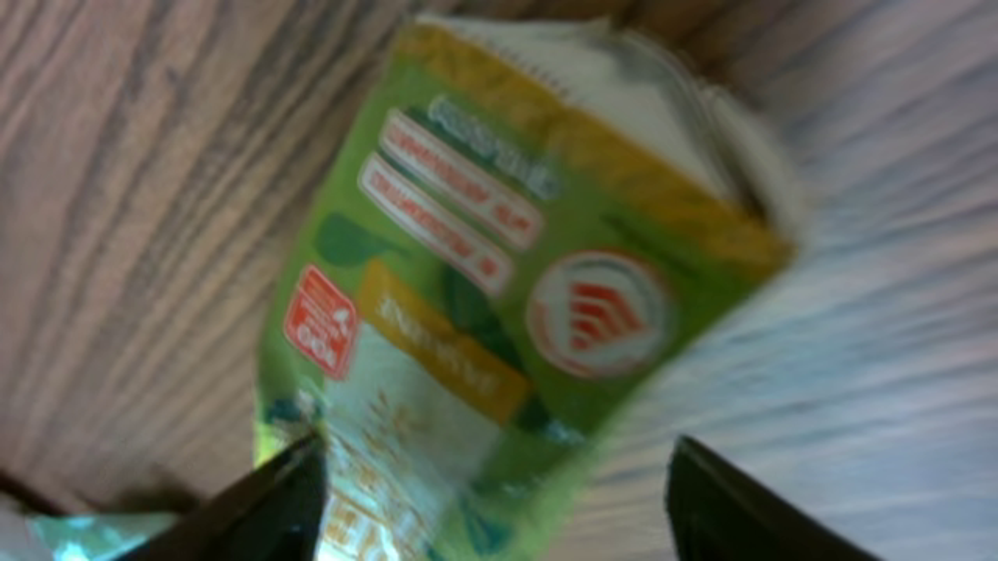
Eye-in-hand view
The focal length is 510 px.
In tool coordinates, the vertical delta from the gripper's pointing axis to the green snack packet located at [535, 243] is 47 millimetres up.
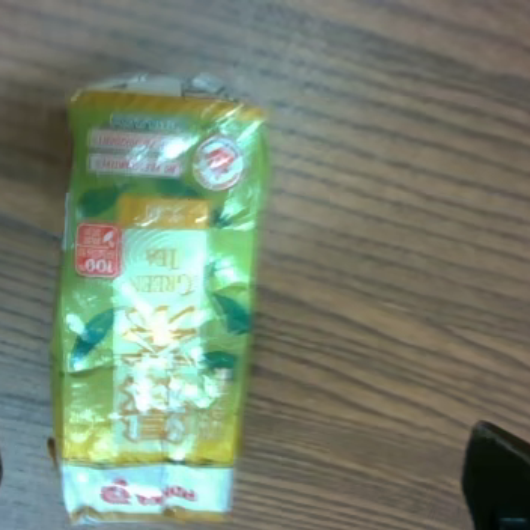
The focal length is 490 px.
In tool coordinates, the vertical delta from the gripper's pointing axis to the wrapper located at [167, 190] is 37 millimetres up.
